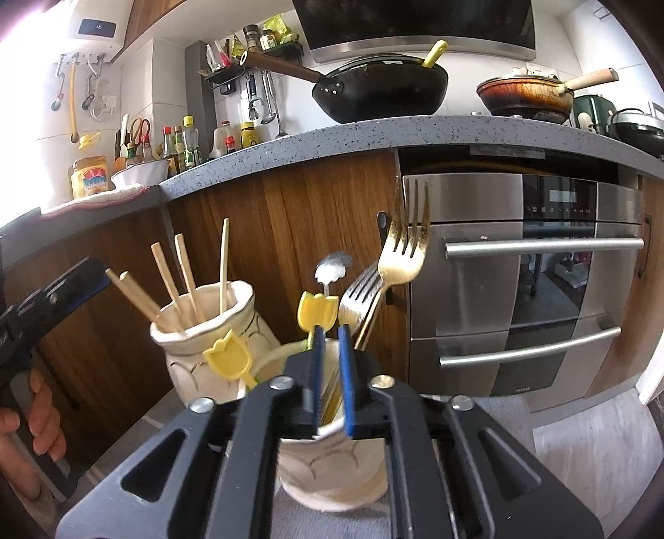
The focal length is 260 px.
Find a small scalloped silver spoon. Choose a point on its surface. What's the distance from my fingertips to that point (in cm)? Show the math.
Where the fingertips would meet: pixel (331, 342), depth ≈ 12.9 cm
Small scalloped silver spoon: pixel (332, 268), depth ≈ 17.4 cm
Ahead = object depth - fingertip depth = 17.4 - 12.9 = 4.5 cm
Right of the fingertips ≈ 0.1 cm
Down from the fingertips ≈ -3.9 cm
Total distance = √(ahead² + right² + down²) = √(4.5² + 0.1² + (-3.9)²) = 6.0 cm
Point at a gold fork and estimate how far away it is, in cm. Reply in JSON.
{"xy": [405, 253], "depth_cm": 14.0}
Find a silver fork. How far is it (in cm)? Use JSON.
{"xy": [359, 297], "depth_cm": 14.9}
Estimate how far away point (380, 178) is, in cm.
35.5
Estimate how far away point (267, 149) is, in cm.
34.5
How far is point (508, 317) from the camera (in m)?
0.382
